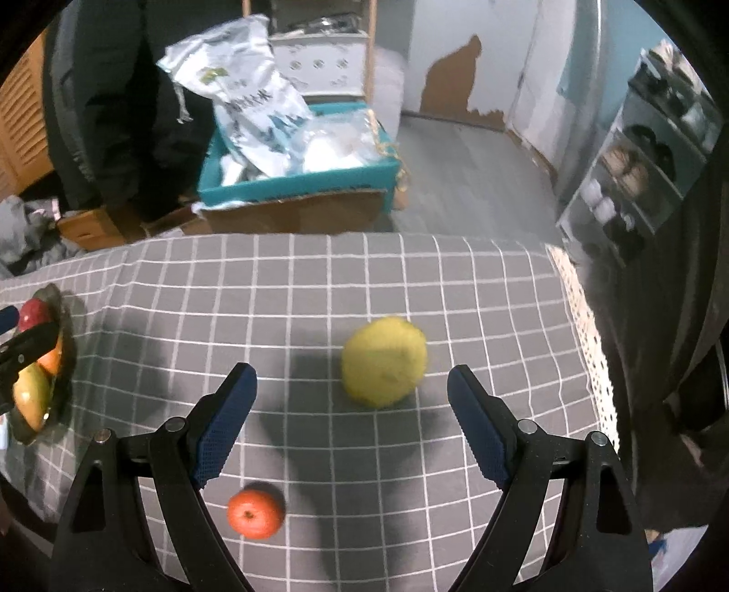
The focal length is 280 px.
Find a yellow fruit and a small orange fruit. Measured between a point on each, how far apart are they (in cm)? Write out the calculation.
Yellow fruit: at (386, 356), depth ≈ 20.8 cm
Small orange fruit: at (254, 510), depth ≈ 15.4 cm
Difference across the image ≈ 15.1 cm
Depth difference = 20.8 - 15.4 = 5.4 cm
Distance = √(difference across the image² + depth difference²) = √(15.1² + 5.4²) = 16.0 cm
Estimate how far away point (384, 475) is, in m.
0.209
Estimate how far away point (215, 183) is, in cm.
45.9
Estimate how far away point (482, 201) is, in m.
0.969
